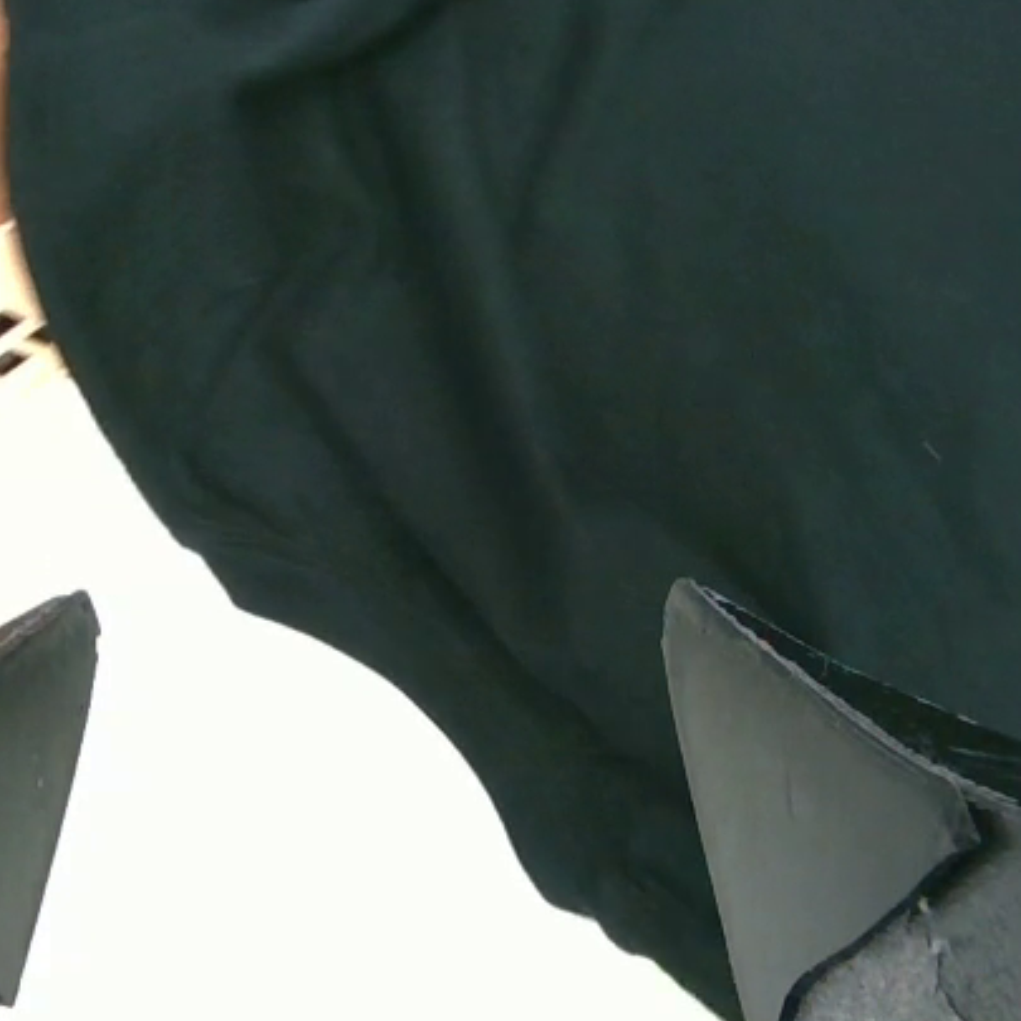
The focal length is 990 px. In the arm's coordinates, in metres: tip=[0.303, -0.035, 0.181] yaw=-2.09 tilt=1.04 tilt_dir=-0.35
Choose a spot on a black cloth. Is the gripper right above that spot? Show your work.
Black cloth: at (528, 255)
Spot straight below the gripper: (525, 623)
Error right in the image ≈ 0.002 m
Error up in the image ≈ 0.115 m
Image right, in the arm's axes = (cos(yaw), sin(yaw)) = (cos(-2.09), sin(-2.09)) = (-0.496, -0.868)
Image up, in the arm's axes = (-sin(yaw), cos(yaw)) = (0.868, -0.496)
Move = error right × image right + error up × image up = 0.002 × (-0.496, -0.868) + 0.115 × (0.868, -0.496) = (0.099, -0.059) m
New position = tip + move = (0.303, -0.035) + (0.099, -0.059) = (0.402, -0.094) m
Distance to move = √(0.099² + (-0.059)²) = 0.115 m
Lined up (within 0.02 m)? 0.115 ≥ 0.02, so no
